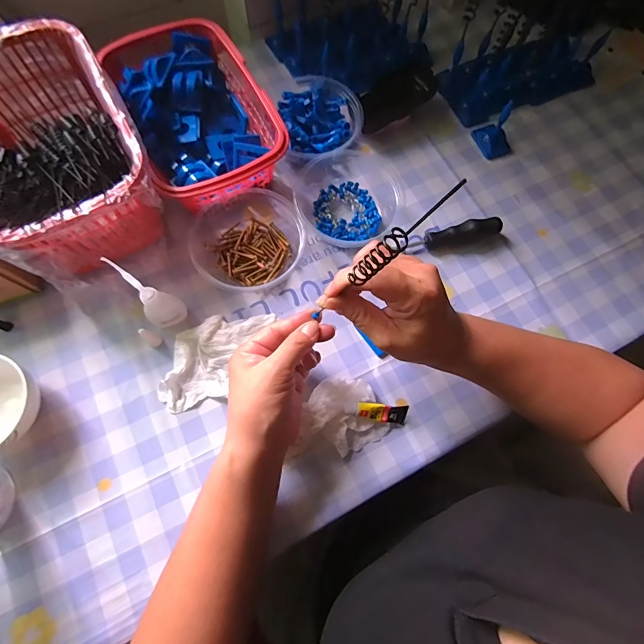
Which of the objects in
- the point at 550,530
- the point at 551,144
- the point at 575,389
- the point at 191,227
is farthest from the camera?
the point at 551,144

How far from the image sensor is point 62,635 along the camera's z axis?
1.000 ft

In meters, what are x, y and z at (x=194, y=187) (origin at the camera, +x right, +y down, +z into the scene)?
(-0.124, -0.130, 0.358)

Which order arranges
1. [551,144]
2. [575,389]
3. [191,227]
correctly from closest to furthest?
1. [575,389]
2. [191,227]
3. [551,144]

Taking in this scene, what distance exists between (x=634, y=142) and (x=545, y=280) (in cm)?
24.9

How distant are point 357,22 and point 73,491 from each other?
61.1cm

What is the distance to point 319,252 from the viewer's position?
1.378 feet

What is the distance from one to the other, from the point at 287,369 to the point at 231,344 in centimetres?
11.2

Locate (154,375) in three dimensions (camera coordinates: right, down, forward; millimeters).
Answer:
(-169, 54, 372)

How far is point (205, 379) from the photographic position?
1.214 ft

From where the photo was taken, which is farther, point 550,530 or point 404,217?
point 404,217

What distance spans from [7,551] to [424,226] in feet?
1.70

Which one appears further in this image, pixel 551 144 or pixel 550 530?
pixel 551 144

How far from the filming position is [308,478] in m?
0.35

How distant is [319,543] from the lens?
0.50 m

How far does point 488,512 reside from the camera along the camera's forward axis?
0.905ft

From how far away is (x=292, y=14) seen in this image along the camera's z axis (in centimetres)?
46.6

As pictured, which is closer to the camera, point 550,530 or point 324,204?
point 550,530

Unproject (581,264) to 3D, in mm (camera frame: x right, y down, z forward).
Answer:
(297, -65, 423)

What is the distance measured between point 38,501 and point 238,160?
39.4 cm

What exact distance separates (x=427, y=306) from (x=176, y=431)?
264mm

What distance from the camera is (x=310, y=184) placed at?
44.7 cm

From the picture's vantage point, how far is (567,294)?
1.358 feet
